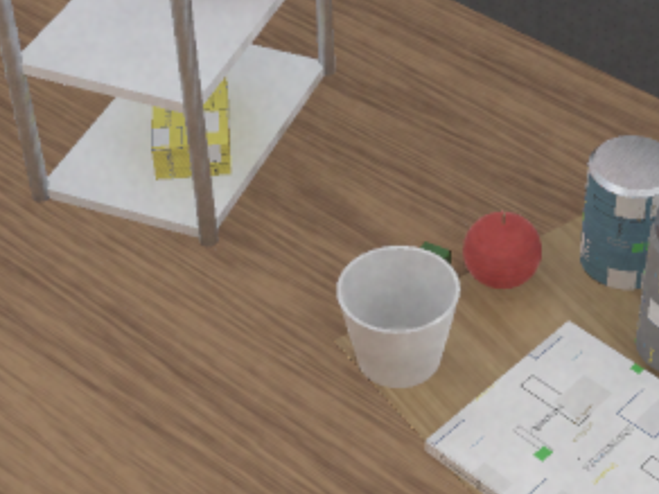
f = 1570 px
Q1. Guess how far the spot at pixel (587,411) is from the lens. Answer in feet. A rough figure will do. Number only.
A1. 4

Q2. The spot at pixel (614,483) is less than 4.9 feet from camera, true? Yes or no?
A2. Yes

Q3. What's the distance from my viewpoint to the spot at pixel (572,276)? Answer in feet. A rough figure will do. Number only.
A3. 4

Q4. Give me the range from the camera to the spot at pixel (107,116). Answer in feet. A rough figure will do. Number only.
A4. 5

Q5. So how far away from us is the spot at pixel (520,269) in this picture? Answer in feet. A rough figure will do. Number only.
A5. 4

